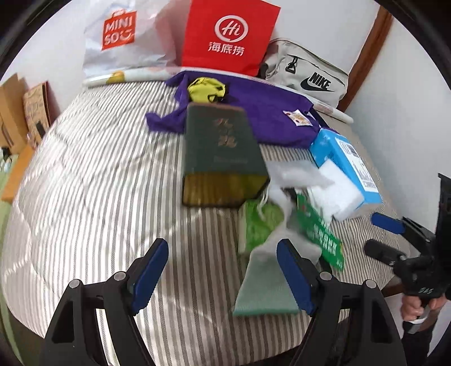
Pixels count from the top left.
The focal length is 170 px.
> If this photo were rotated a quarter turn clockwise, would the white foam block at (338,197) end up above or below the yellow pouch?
below
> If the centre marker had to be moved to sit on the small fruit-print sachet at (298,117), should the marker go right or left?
right
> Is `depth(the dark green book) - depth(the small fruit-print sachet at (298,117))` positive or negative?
negative
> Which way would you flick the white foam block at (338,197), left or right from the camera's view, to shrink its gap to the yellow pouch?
left
